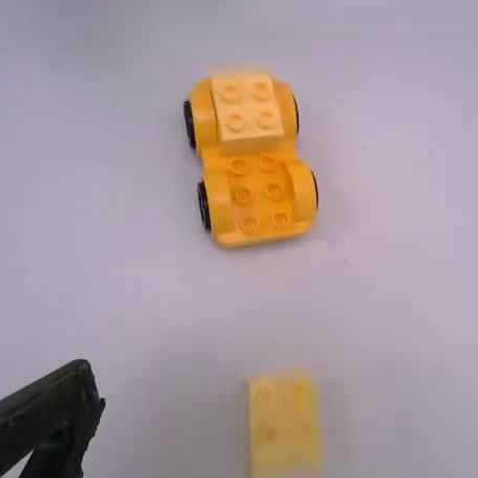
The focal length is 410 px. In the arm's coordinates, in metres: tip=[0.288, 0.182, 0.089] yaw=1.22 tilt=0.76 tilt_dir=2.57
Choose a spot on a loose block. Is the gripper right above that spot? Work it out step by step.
Loose block: at (284, 426)
Going straight down, the gripper lands at: (250, 366)
Gap right in the image ≈ 0.015 m
Gap up in the image ≈ -0.026 m
Image right, in the arm's axes = (cos(yaw), sin(yaw)) = (cos(1.22), sin(1.22)) = (0.344, 0.939)
Image up, in the arm's axes = (-sin(yaw), cos(yaw)) = (-0.939, 0.344)
Move = gap right × image right + gap up × image up = 0.015 × (0.344, 0.939) + (-0.026) × (-0.939, 0.344) = (0.030, 0.005) m
New position = tip + move = (0.288, 0.182) + (0.030, 0.005) = (0.318, 0.187) m
Length of the move = √(0.030² + 0.005²) = 0.030 m
Lined up (within 0.02 m)? 0.030 ≥ 0.02, so no
